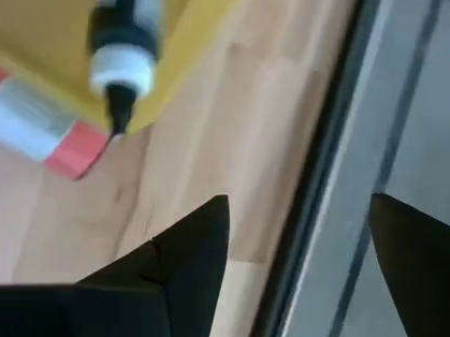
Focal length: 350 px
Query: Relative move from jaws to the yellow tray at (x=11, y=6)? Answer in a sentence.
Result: I'd say 6 in left, 3 in up and 4 in forward.
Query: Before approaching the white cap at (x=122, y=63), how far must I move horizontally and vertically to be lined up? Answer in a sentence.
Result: Shift 3 in left and 1 in up.
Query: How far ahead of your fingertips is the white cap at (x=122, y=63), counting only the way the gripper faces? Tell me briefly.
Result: Roughly 3 in ahead of the tips.
